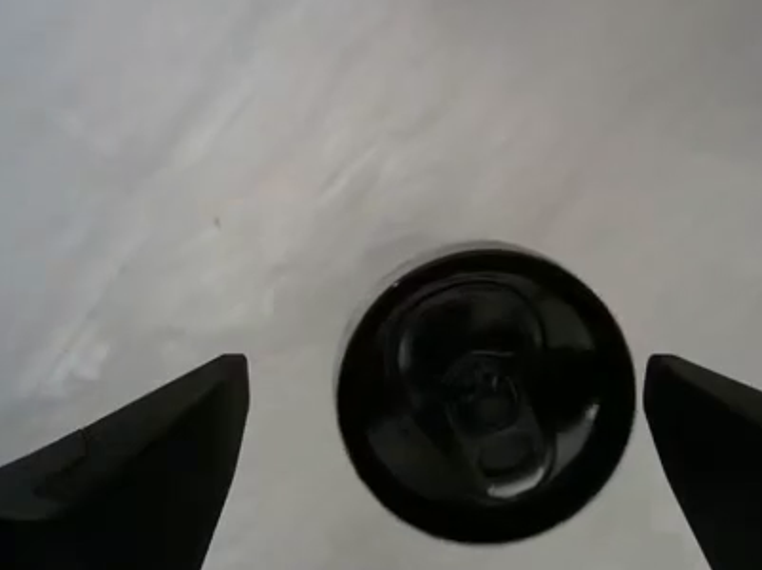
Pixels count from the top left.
> Looking at this photo, what's the depth of the upright black-topped can at x=485, y=396, in centimeters? Round it. Use a full sentence.
In this image, the depth of the upright black-topped can at x=485, y=396 is roughly 11 centimeters.
